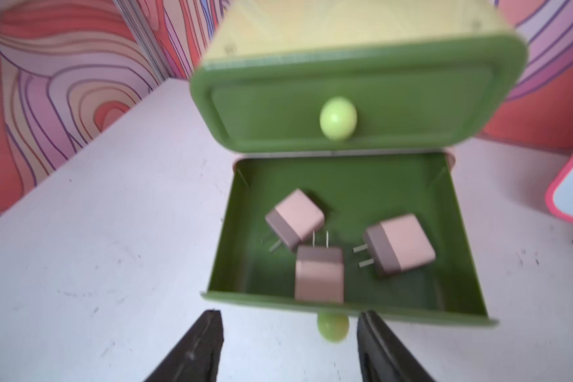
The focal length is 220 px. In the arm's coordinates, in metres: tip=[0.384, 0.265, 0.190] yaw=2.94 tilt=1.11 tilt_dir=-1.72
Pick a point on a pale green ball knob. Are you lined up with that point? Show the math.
Pale green ball knob: pixel (338, 116)
Where the gripper would land if lowered vertically: (313, 356)
Error right in the image ≈ 0.026 m
Error up in the image ≈ 0.101 m
Image right, in the arm's axes = (cos(yaw), sin(yaw)) = (cos(2.94), sin(2.94)) = (-0.980, 0.200)
Image up, in the arm's axes = (-sin(yaw), cos(yaw)) = (-0.200, -0.980)
Move = error right × image right + error up × image up = 0.026 × (-0.980, 0.200) + 0.101 × (-0.200, -0.980) = (-0.046, -0.094) m
New position = tip + move = (0.384, 0.265) + (-0.046, -0.094) = (0.338, 0.171) m
Distance to move = √((-0.046)² + (-0.094)²) = 0.105 m
Lined up (within 0.02 m)? 0.105 ≥ 0.02, so no
